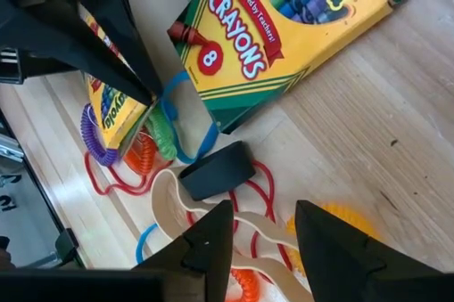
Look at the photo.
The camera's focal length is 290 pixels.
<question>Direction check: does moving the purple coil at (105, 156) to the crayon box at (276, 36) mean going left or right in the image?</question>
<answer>right</answer>
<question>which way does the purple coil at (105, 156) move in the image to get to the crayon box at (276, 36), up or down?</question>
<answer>up</answer>
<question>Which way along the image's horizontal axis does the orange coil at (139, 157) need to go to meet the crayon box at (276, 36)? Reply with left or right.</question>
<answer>right</answer>
